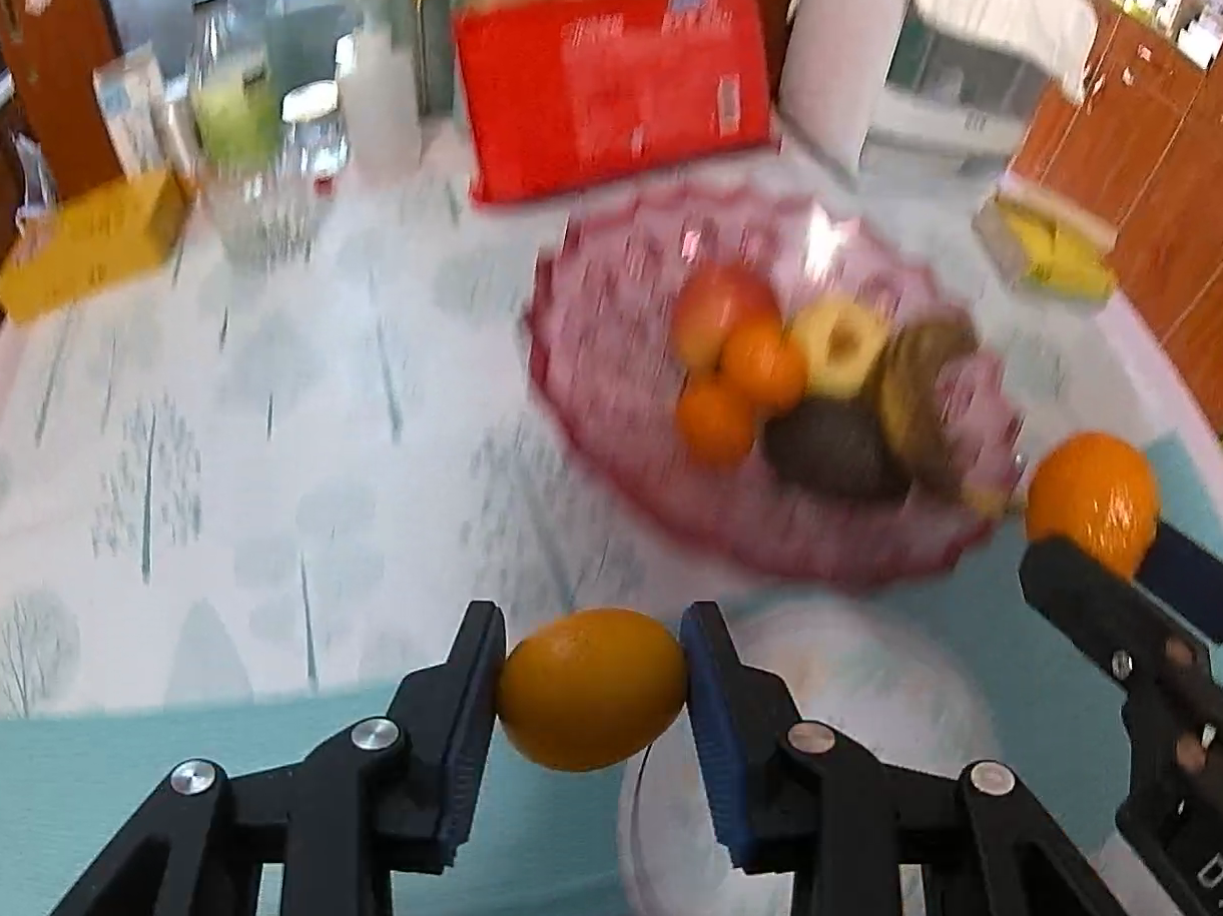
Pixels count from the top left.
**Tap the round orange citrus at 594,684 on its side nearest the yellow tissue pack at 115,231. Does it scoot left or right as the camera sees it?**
Right.

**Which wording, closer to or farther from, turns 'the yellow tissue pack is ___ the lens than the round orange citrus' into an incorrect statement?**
Closer to.

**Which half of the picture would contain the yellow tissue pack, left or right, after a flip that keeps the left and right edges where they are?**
Left.

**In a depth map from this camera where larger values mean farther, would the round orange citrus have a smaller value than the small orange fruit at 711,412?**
Yes.

